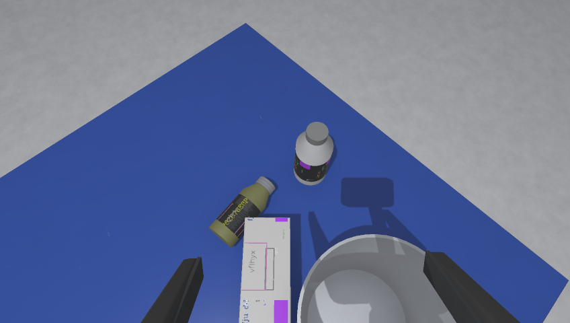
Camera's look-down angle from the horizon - 64°
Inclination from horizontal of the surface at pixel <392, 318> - 0°
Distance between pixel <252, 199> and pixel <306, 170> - 9.2 cm
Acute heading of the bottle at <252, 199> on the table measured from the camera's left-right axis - 52°
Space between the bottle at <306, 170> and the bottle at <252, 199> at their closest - 4.4 cm
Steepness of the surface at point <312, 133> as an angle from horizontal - 1°
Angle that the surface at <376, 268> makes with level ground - 81°
